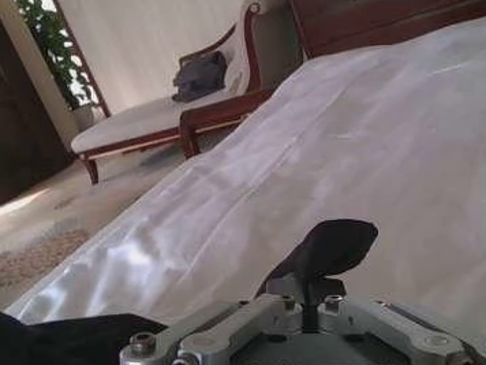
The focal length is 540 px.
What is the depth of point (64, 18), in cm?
444.3
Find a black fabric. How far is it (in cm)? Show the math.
Pixel: (198, 78)
Edges: (177, 86), (226, 66)
Span in the image = sqrt((226 - 177)^2 + (86 - 66)^2) = 53 px
True span ≈ 36.5 cm
Depth = focal length * true span / span in the image = 540 * 36.5 / 53 = 371.9 cm
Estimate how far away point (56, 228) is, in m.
3.32
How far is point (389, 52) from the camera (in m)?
1.40
